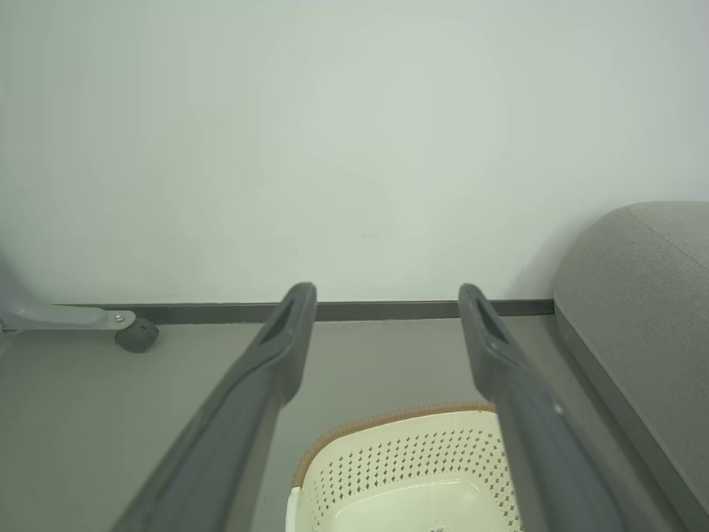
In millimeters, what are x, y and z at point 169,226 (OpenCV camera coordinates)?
(-296, -64, 600)

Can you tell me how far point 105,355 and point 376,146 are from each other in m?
0.589

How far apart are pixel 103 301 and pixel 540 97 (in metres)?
0.818

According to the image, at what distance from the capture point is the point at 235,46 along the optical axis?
0.466 meters

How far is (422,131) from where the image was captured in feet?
1.781

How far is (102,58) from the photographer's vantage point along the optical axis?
0.462 meters

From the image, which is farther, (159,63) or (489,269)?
(489,269)

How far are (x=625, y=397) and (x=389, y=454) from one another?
37.8cm

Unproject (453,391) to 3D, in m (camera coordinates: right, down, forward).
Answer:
(0.183, 0.229, 0.632)

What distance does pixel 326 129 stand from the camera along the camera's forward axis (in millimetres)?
533

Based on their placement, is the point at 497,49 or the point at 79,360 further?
the point at 79,360

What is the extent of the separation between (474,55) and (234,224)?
44.4 cm

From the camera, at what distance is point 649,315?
1.546 feet

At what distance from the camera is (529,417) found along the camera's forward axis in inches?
2.62

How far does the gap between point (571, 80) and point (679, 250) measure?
0.295 metres

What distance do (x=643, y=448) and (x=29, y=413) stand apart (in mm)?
942

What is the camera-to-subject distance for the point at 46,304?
0.625 m

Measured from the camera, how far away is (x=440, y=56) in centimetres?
48.5

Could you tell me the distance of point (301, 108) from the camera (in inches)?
20.22

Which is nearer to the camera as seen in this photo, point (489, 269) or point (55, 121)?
point (55, 121)

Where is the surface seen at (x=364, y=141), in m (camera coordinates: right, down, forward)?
(0.017, -0.188, 0.547)
